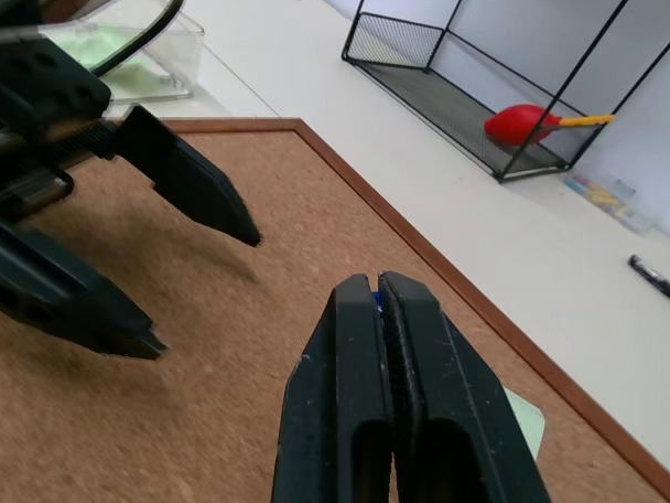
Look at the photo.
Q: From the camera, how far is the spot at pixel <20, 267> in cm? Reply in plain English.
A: Looking through the camera, the spot at pixel <20, 267> is about 12.4 centimeters away.
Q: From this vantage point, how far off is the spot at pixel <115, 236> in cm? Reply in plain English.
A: The spot at pixel <115, 236> appears at a camera distance of 20.8 centimeters.
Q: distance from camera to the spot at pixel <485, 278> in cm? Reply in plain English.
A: The camera sees the spot at pixel <485, 278> at a depth of 31.9 centimeters.
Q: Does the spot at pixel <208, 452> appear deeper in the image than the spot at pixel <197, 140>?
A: no
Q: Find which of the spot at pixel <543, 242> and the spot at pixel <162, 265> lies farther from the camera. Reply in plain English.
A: Depth comparison of the spot at pixel <543, 242> and the spot at pixel <162, 265>: the farther is the spot at pixel <543, 242>.
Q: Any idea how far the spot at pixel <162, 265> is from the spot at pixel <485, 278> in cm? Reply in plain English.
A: A string stretched from the spot at pixel <162, 265> to the spot at pixel <485, 278> would measure 22.4 centimeters.
